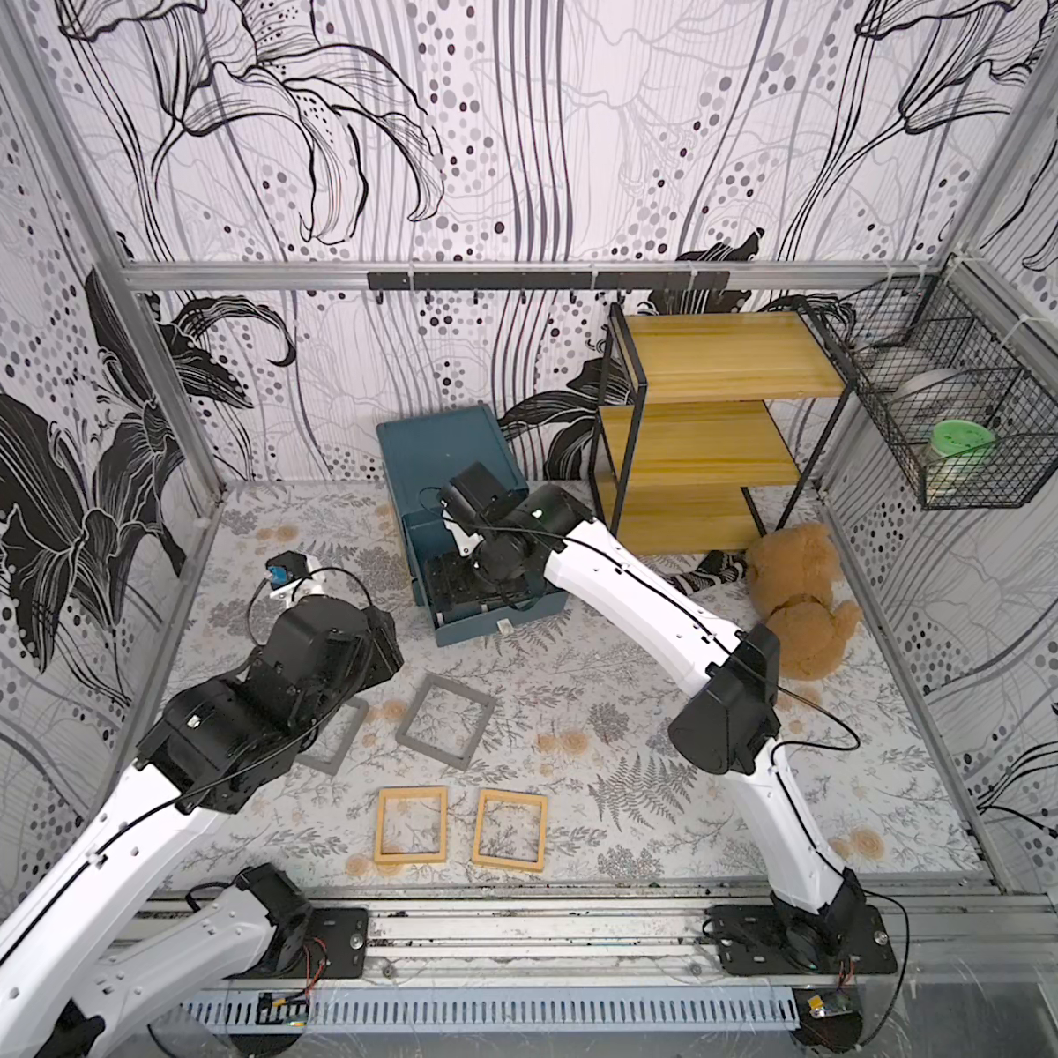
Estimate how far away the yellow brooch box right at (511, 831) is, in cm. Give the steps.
Edges: (475, 831), (547, 831)
Physical size ~ 9.3 cm
Size in the image = 547 - 475 = 72 px
Focal length ~ 640 px
Depth = focal length * physical size / size in the image = 640 * 9.3 / 72 = 82.7 cm
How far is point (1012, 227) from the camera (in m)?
0.84
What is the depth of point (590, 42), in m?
0.75
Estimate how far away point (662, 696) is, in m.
0.95
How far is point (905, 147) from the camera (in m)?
0.83
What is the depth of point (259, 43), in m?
0.74
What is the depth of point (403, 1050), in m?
0.69
